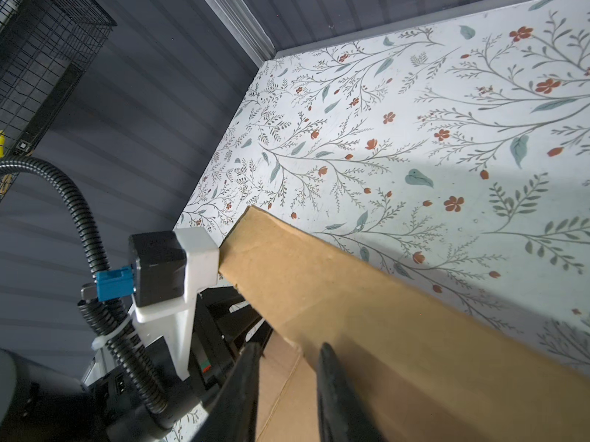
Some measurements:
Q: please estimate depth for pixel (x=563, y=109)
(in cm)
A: 22.5 cm
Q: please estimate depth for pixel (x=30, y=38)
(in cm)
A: 35.8 cm
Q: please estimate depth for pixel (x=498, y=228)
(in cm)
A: 22.2 cm
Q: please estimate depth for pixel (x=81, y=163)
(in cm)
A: 45.2 cm
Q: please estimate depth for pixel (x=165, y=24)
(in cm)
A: 47.9 cm
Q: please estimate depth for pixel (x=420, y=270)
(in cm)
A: 24.5 cm
